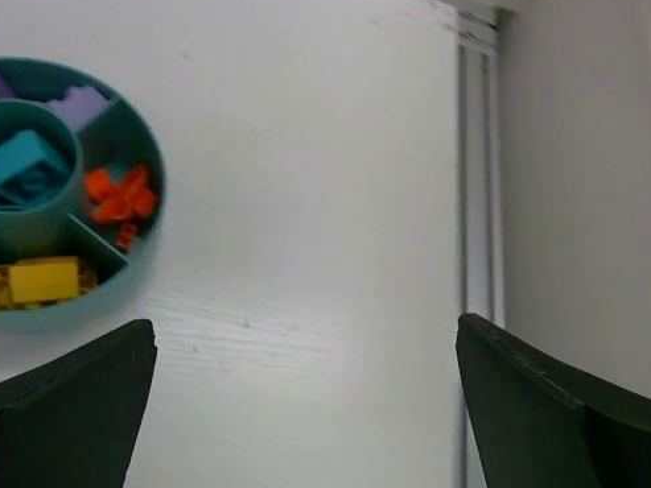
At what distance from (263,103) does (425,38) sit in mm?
206

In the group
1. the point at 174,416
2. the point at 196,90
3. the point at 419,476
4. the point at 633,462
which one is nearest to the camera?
the point at 633,462

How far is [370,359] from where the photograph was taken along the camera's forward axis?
16.11 inches

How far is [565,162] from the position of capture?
1.590 ft

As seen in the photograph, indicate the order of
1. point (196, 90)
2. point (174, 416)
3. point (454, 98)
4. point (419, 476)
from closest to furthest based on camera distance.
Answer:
1. point (174, 416)
2. point (419, 476)
3. point (196, 90)
4. point (454, 98)

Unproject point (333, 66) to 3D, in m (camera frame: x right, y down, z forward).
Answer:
(0.007, -0.166, 0.493)

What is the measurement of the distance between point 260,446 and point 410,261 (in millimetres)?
196

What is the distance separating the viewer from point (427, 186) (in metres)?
0.485

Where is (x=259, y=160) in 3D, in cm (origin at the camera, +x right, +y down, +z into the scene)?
(-5.5, -6.9, 43.4)

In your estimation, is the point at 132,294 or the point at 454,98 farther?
the point at 454,98

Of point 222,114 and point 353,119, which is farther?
point 353,119

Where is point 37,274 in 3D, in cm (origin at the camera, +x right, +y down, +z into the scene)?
(-15.1, 1.6, 27.1)

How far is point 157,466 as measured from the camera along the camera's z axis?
1.095 ft

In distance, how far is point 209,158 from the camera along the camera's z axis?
418 mm

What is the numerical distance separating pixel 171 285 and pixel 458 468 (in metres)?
0.266

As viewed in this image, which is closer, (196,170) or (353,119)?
(196,170)

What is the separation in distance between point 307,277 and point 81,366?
31.2 cm

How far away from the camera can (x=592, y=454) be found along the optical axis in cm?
7.4

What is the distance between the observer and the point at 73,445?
9.8 centimetres

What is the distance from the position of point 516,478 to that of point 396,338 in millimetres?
322

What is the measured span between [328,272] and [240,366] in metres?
0.102

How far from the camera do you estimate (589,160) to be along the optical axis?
0.459m

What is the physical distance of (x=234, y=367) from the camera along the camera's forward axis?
371mm
